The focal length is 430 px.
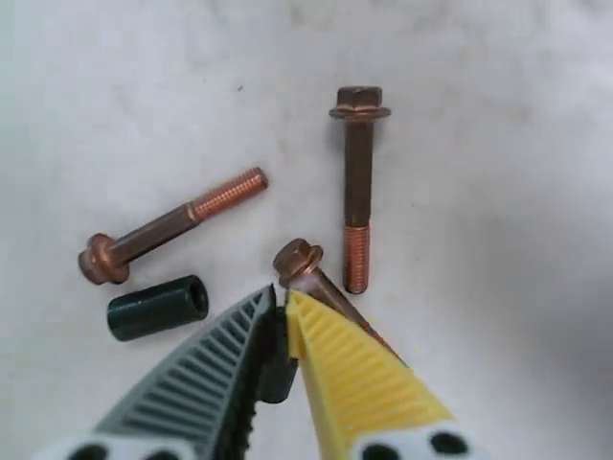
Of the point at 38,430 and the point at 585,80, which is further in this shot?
the point at 38,430

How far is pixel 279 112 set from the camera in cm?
16.4

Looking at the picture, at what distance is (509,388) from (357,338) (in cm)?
10.7

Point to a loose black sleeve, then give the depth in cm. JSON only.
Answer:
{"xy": [158, 308], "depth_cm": 17.1}

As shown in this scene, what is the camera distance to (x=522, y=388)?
178mm

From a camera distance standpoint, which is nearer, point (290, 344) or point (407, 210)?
point (290, 344)

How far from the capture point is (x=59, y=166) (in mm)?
177

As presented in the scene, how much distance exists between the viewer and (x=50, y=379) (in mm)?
200

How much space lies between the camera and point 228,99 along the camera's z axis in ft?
0.539

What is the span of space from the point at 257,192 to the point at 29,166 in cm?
9.7

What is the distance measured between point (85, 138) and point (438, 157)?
13.8 centimetres

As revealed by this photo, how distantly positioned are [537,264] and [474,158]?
0.157 ft

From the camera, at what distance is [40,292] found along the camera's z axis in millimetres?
191

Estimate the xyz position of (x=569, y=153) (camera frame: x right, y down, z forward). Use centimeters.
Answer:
(9.4, -2.9, 15.6)

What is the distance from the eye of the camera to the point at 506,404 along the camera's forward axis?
0.593ft

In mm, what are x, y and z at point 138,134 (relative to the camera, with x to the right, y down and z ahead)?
(-67, -39, 171)

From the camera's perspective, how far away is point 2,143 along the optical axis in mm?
178
